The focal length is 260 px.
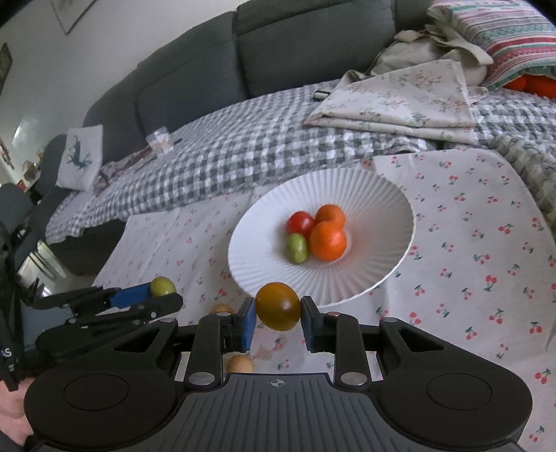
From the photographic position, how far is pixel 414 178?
31.3cm

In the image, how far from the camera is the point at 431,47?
399mm

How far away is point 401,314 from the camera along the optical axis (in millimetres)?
210

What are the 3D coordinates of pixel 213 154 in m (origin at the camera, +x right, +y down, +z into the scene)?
(-0.136, -0.176, 0.504)

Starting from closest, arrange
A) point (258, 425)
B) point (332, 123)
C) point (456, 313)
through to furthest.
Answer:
1. point (258, 425)
2. point (456, 313)
3. point (332, 123)

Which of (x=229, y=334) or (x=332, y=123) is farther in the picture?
(x=332, y=123)

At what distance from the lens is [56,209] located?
1092mm

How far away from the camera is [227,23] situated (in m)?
0.745

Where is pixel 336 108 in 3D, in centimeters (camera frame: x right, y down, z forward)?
(10.4, -24.0, 42.2)

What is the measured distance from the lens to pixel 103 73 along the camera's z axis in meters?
1.060

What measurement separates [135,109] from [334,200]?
1177 millimetres

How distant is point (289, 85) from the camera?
0.756 metres

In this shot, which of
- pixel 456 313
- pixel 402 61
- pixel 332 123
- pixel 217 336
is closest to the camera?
pixel 217 336

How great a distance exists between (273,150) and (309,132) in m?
0.071

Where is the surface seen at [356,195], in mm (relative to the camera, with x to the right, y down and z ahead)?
(97, -55, 310)

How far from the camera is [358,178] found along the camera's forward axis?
0.315 meters

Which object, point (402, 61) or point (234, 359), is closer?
point (234, 359)

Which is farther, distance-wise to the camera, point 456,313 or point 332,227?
point 332,227

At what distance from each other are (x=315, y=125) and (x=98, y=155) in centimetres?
123.5

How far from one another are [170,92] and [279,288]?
1.109 m

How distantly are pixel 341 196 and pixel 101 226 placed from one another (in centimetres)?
72.2

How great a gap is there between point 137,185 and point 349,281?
0.593 meters

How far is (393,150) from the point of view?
33.7 cm
